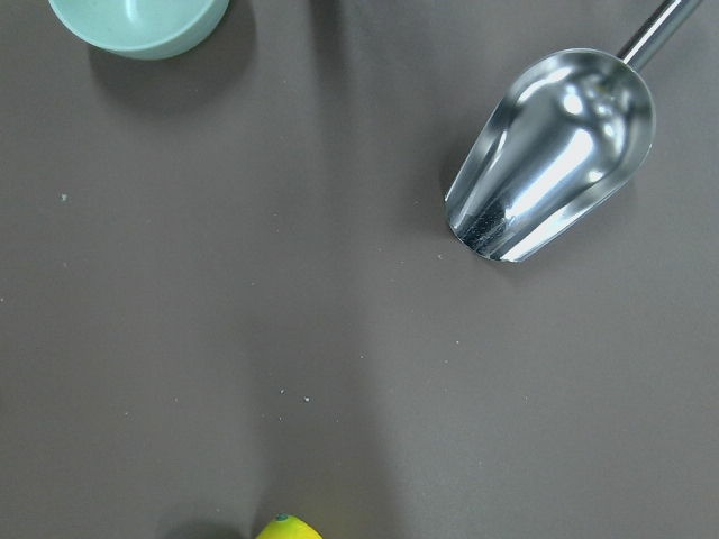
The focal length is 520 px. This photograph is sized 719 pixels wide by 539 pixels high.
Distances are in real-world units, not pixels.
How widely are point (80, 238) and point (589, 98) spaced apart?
385 mm

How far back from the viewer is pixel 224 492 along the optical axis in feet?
1.27

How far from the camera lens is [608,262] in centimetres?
36.5

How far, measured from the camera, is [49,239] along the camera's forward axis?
1.337 ft

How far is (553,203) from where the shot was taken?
0.35m

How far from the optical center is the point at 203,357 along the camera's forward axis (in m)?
0.39

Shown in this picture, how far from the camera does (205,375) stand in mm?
391

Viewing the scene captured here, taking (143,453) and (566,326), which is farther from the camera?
(143,453)

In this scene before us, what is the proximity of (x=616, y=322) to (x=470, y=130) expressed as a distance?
0.17m

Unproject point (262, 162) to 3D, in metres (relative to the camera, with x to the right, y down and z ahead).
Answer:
(-0.075, -0.080, 0.393)

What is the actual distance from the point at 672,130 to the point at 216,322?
356 millimetres

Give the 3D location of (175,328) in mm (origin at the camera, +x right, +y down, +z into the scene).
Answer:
(-141, 46, 395)

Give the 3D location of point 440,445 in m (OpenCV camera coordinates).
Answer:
(0.057, 0.127, 0.372)

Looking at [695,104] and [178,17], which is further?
[178,17]

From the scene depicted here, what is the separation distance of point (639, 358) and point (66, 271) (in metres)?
0.43

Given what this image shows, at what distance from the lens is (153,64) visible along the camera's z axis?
15.92 inches

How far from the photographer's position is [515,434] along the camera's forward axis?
367 millimetres

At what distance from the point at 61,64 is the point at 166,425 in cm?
29.7

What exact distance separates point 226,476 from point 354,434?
0.10 meters

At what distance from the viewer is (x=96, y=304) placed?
402 millimetres

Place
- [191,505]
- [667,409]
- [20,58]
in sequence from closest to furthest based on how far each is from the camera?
[667,409], [191,505], [20,58]

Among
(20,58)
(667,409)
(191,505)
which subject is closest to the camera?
(667,409)
